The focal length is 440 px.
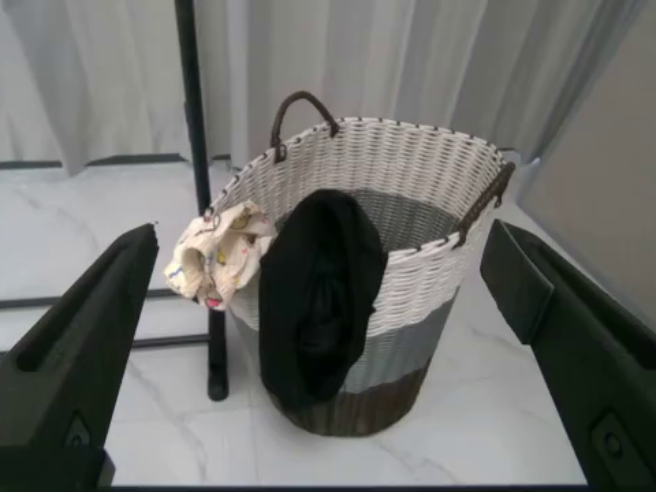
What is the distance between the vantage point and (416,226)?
2.983 feet

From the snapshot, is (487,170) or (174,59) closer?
(487,170)

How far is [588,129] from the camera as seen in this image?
1.268 metres

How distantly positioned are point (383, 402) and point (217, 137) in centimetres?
103.0

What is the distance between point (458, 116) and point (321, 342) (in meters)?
1.356

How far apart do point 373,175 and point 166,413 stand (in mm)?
599

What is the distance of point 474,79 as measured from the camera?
5.036 feet

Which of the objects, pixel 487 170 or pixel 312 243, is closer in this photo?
pixel 312 243

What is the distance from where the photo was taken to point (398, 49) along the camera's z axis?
1387mm

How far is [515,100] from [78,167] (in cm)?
150.9

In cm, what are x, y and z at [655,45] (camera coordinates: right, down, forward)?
(76.7, -47.2, 110.6)

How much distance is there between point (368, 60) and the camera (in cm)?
141.9

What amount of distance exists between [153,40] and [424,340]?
1143mm

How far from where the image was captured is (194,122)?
2.224 feet

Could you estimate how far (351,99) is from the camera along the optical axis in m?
1.493

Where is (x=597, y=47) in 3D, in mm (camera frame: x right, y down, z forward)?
(818, -606, 1416)

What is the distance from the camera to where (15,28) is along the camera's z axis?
1.097 meters

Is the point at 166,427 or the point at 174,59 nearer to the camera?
the point at 166,427

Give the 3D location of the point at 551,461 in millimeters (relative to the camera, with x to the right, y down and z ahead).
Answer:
(406, 394, 841)

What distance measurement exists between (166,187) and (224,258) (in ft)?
3.250

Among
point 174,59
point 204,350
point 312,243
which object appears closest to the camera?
point 312,243

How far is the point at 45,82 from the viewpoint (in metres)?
1.203

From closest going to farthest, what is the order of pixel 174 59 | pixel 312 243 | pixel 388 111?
pixel 312 243 < pixel 174 59 < pixel 388 111
